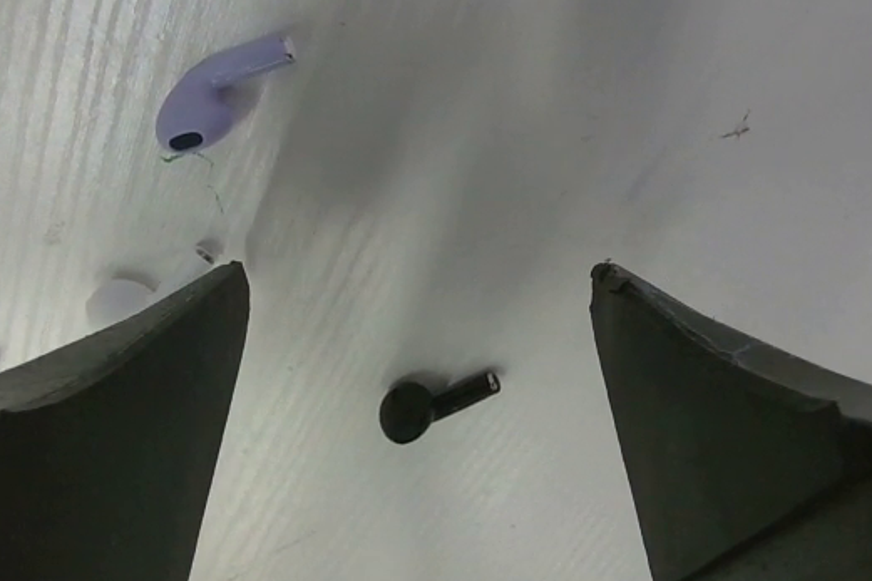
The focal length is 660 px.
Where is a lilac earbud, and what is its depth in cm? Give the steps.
Position in the image: (194, 118)
Endpoints: (163, 146), (274, 35)
Size in the image = sqrt((274 - 163)^2 + (146 - 35)^2) = 157 px
Real size: about 3.1 cm
Depth = focal length * real size / size in the image = 660 * 3.1 / 157 = 13.0 cm
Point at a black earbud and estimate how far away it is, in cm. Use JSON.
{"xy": [410, 409], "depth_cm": 17.1}
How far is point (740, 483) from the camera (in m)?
0.080
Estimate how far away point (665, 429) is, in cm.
10.5
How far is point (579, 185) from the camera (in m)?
0.152
